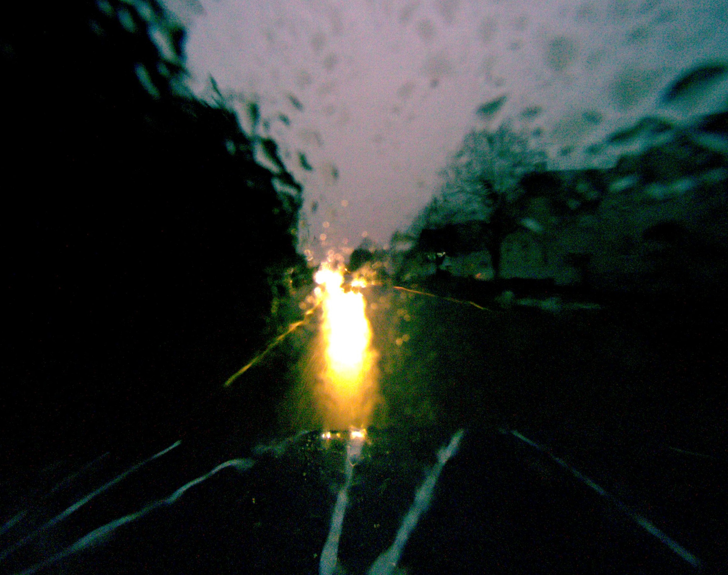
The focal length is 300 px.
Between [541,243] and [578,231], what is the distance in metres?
3.04

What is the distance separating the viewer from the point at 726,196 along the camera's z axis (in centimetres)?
1276

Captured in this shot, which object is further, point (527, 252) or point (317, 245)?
point (317, 245)

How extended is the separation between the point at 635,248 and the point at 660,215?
81.9 inches

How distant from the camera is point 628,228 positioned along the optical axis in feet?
56.8

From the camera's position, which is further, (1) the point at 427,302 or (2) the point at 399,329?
(1) the point at 427,302

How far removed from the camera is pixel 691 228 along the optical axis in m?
14.1

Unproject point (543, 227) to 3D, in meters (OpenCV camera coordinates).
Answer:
(14.48, -4.83, 24.50)

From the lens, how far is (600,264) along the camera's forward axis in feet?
63.6

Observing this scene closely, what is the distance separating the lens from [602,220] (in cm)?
1905

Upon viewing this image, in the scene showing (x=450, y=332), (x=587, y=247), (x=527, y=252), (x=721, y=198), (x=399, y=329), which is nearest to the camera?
(x=450, y=332)

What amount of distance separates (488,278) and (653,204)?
14.9 metres

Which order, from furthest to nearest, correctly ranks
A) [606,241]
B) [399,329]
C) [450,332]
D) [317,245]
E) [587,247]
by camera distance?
[317,245] → [587,247] → [606,241] → [399,329] → [450,332]

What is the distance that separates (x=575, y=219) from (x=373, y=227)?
25619 millimetres

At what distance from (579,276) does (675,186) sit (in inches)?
320

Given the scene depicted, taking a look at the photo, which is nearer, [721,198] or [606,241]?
[721,198]

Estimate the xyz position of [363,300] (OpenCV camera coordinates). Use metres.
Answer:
(-0.02, 0.77, 18.08)

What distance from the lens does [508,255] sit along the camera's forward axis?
30822mm

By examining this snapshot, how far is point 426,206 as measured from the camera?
3066cm

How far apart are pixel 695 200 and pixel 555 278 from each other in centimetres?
885

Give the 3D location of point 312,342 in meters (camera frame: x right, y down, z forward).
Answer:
(-1.32, 1.41, 7.82)

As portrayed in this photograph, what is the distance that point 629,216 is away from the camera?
17223mm

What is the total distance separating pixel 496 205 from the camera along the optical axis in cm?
2010
